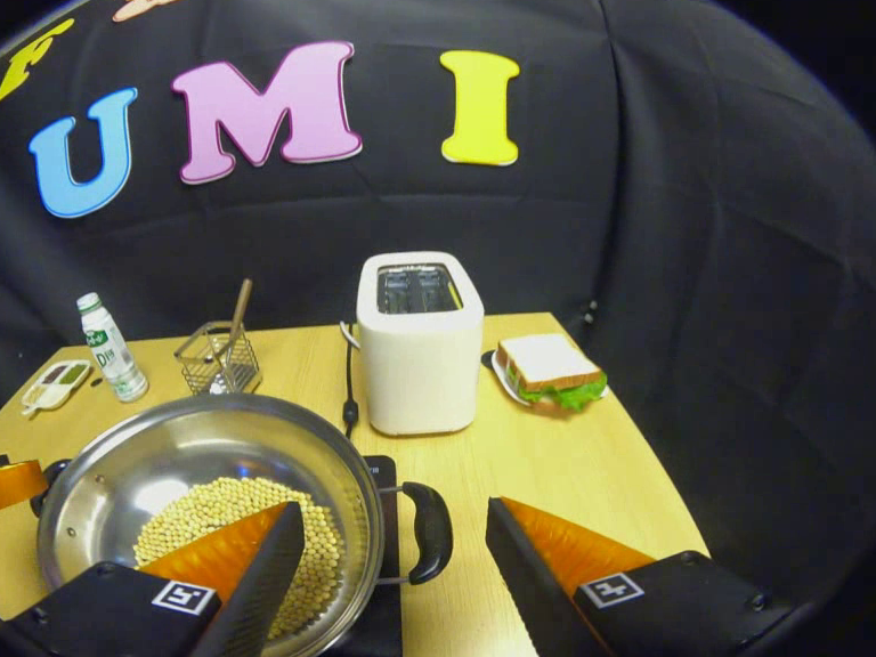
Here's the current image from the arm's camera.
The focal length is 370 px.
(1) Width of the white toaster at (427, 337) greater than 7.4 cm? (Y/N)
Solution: Y
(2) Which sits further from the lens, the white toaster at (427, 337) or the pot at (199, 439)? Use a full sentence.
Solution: Of the pot at (199, 439) and the white toaster at (427, 337), the one farther from the camera is the white toaster.
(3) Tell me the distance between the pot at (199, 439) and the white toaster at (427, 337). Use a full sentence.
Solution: The distance from the pot at (199, 439) to the white toaster at (427, 337) is 22 cm.
